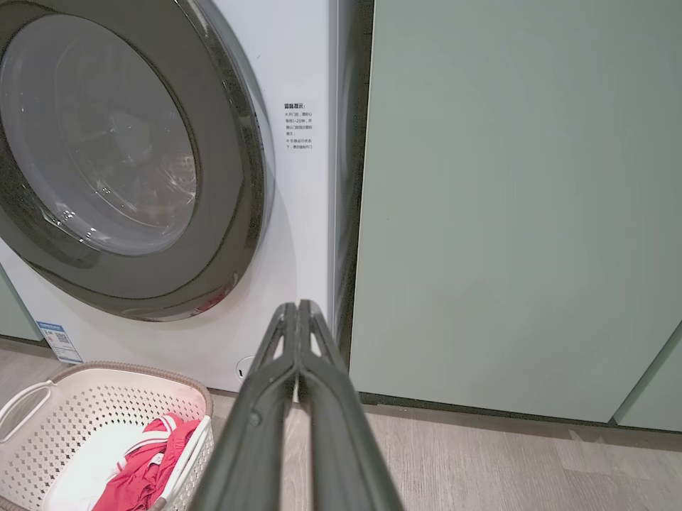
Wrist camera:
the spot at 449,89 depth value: 0.352 meters
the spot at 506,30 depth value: 0.324 meters
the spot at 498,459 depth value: 0.610 meters
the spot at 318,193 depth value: 0.413 meters
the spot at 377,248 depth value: 0.452 meters
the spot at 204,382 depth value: 0.646 meters
